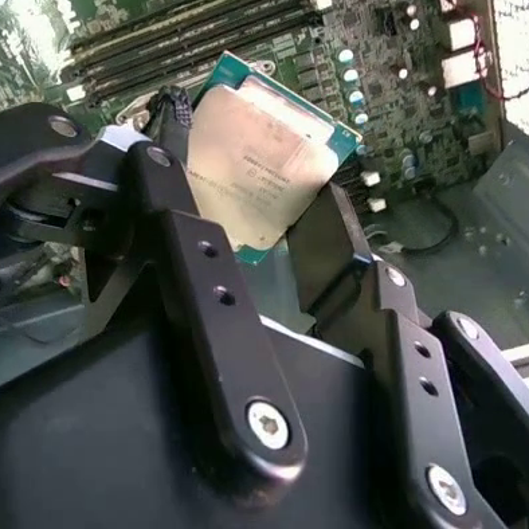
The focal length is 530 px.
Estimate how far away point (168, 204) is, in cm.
10.0
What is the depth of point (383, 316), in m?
0.10
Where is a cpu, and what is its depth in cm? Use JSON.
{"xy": [255, 164], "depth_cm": 14.7}
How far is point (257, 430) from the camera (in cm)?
6.4
